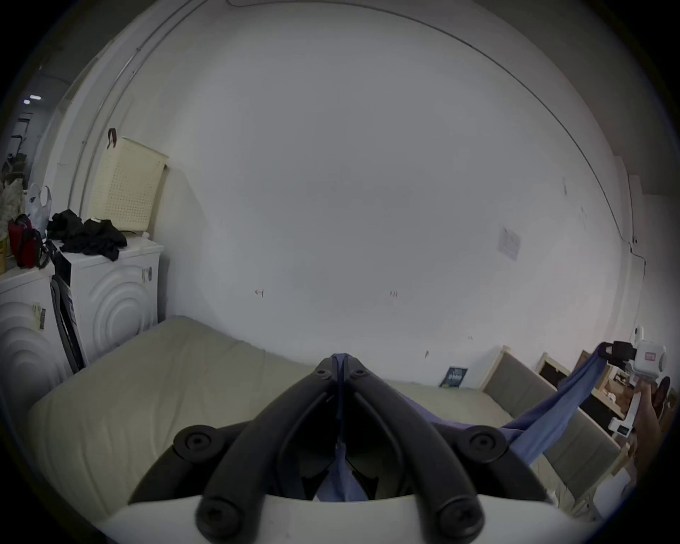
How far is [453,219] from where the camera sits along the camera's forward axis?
0.942 meters

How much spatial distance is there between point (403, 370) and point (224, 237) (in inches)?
48.59

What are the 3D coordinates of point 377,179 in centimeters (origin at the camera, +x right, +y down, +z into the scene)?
(18.0, -45.3, 90.0)

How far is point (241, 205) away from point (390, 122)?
893 millimetres

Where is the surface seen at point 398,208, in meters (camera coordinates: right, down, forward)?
(0.285, -0.316, 0.925)

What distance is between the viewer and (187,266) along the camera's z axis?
3.061 ft

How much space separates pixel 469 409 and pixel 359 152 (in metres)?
1.501

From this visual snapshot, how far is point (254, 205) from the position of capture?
35.44 inches

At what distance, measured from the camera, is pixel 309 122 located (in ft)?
2.752

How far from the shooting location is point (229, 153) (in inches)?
33.36

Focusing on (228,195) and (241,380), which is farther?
(228,195)

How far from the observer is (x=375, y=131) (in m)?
0.859

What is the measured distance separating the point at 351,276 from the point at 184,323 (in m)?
0.910

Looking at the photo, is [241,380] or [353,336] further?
[353,336]

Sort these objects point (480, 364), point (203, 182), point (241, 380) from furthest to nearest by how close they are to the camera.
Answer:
point (480, 364), point (203, 182), point (241, 380)

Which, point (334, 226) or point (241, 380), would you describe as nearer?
point (241, 380)

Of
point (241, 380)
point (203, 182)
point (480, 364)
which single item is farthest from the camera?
point (480, 364)

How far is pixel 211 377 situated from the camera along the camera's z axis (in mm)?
601

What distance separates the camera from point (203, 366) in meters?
0.635

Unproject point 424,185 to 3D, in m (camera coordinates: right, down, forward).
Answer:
(0.431, -0.449, 0.911)

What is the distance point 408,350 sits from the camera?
1036 mm

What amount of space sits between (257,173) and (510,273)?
1592 millimetres

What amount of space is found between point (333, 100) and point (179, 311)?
150.9 cm
